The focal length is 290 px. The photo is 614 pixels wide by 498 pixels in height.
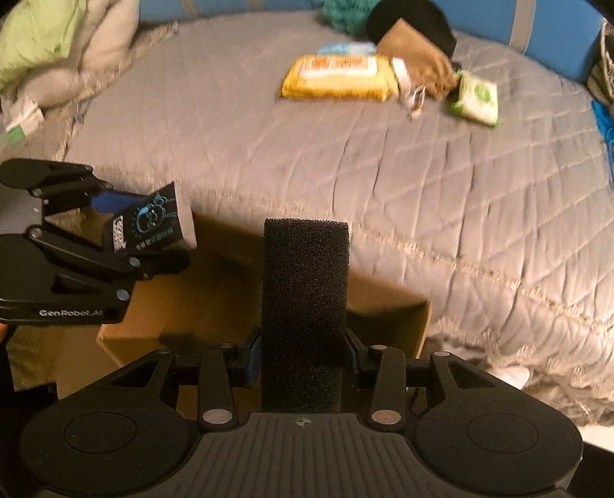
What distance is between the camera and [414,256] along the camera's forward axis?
0.249 metres

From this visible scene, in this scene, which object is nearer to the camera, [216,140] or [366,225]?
[366,225]

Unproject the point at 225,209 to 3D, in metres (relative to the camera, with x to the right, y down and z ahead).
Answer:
(-0.085, -0.061, 0.301)

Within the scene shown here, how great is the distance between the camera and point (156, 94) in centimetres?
40.9

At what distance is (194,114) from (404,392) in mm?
422

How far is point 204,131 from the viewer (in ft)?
1.087

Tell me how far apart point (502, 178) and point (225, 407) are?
314 mm

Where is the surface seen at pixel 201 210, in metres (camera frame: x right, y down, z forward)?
(-0.118, -0.064, 0.313)

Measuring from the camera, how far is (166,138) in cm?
34.4

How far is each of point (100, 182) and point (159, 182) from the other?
0.589 ft

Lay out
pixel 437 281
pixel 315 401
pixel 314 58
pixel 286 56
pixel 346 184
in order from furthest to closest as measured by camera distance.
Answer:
pixel 286 56 → pixel 314 58 → pixel 346 184 → pixel 437 281 → pixel 315 401

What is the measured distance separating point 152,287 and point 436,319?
0.960ft

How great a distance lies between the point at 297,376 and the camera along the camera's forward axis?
12.2 centimetres

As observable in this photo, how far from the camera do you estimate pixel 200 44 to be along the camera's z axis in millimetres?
485

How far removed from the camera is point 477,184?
0.240m

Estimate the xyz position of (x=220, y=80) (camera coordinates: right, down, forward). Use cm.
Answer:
(-13.5, -30.0, 38.0)

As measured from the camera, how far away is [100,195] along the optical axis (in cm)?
16.2

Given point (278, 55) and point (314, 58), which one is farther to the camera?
point (278, 55)

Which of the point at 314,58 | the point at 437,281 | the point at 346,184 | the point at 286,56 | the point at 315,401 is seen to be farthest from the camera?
the point at 286,56

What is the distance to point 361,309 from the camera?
259mm

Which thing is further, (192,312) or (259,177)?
(192,312)

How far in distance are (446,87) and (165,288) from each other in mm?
425

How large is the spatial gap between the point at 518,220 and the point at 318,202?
0.203 metres
